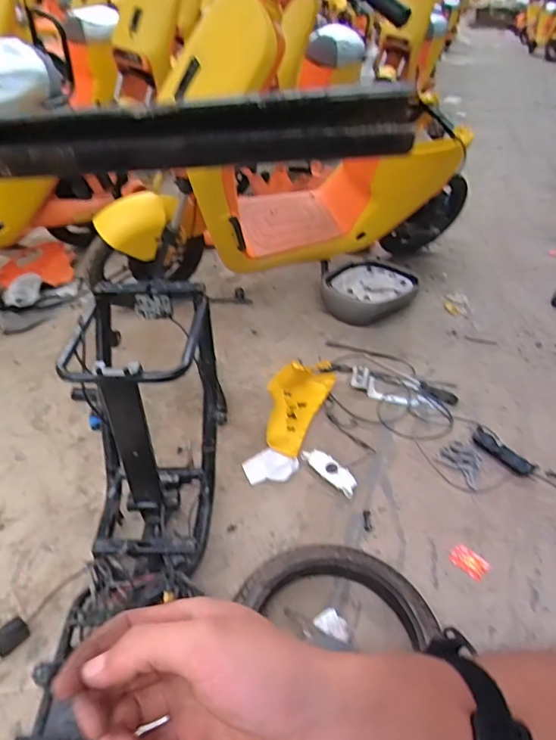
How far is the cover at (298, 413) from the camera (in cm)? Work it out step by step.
Opposite edges: (327, 361), (280, 454)
Actual size ~ 26.6 cm
Apparent size = sqrt((327 - 280)**2 + (454 - 361)**2) = 104 px
Focal length ~ 490 px
Depth = focal length * actual size / apparent size = 490 * 26.6 / 104 = 125.3 cm
